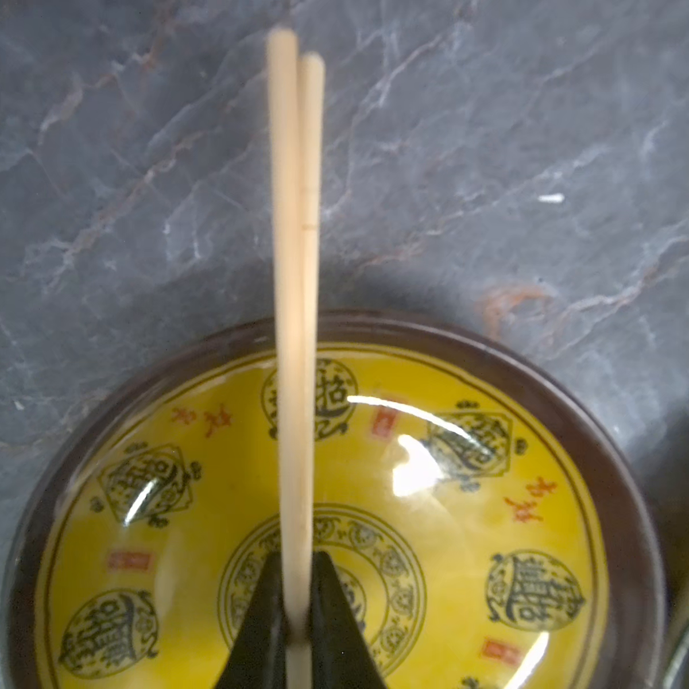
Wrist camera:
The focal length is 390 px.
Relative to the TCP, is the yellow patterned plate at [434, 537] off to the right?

Yes

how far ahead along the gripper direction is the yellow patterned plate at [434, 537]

0.5 cm

